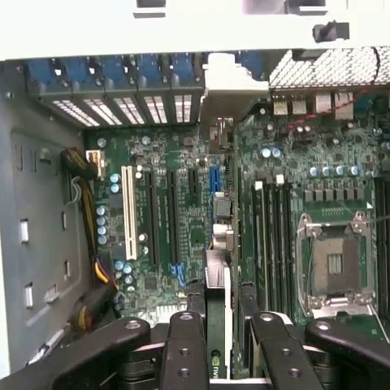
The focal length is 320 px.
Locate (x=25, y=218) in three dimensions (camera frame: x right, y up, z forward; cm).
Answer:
(-10.0, -1.4, 18.8)

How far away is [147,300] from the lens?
30.6cm

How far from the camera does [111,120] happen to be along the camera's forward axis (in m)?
0.276

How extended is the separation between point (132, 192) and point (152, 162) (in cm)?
3.5

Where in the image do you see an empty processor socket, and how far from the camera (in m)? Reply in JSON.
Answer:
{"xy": [336, 260], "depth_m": 0.312}

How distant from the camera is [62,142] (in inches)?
10.04

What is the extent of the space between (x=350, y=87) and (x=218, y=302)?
23.5 cm

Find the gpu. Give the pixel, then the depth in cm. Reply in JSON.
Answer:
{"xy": [218, 280], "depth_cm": 14.0}

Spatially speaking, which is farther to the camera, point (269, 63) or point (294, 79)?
point (294, 79)

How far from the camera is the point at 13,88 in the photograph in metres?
0.183

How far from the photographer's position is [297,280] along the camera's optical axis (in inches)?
12.23

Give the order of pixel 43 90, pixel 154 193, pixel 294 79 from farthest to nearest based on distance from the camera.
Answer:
1. pixel 154 193
2. pixel 294 79
3. pixel 43 90

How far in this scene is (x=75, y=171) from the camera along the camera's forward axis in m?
0.241

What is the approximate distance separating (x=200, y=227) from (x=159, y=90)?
14.6cm

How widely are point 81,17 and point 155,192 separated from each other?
0.191 metres

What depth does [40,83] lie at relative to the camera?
0.194 metres

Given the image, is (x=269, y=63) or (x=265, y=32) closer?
(x=265, y=32)

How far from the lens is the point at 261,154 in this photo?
310mm

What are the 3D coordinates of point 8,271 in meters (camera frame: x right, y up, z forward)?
(-0.098, -0.040, 0.167)
